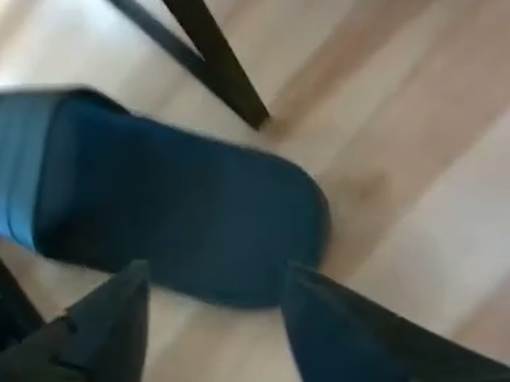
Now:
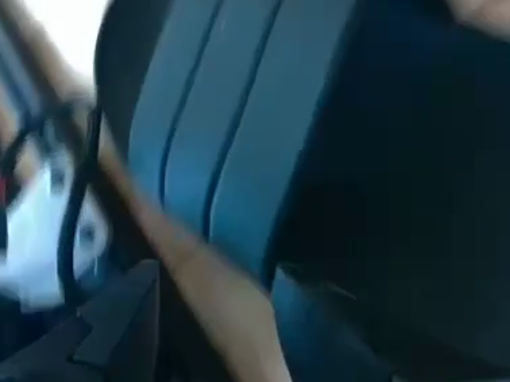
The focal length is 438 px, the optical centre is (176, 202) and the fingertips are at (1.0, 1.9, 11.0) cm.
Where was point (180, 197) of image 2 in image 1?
[1, 227]
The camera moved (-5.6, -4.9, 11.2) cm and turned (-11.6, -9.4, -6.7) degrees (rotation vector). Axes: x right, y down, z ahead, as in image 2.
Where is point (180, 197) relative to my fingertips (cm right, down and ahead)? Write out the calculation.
Match in image 1: (1, 227)
Lens distortion: small
Without the rotation = (1, 227) rotated by (11.6, 9.4, 6.7) degrees = (82, 123)
Shift in x = 82 - 180 = -98 px
Pixels from centre = 82 - 176 = -94 px
Depth = (focal length * move right - pixels from centre * move ahead) / shift = (438 * (-5.6) - (-94) * 11.2) / (-98) = (-2452.8 - (-1052.8)) / (-98) = -1400 / (-98) = 14.3 cm
Right of the camera = (x - centre x) * depth / focal length = (180 - 176) * 14.3 / 438 = 0.1 cm
Down from the camera = (y - centre y) * depth / focal length = (197 - 202) * 14.3 / 438 = -0.2 cm
From the fingertips = (right, down, depth) - fingertips = (0.1, -0.2, 14.3) - (1.0, 1.9, 11.0) = (-0.9, -2.1, 3.3) cm
Would the fingertips close on that exact spot? no
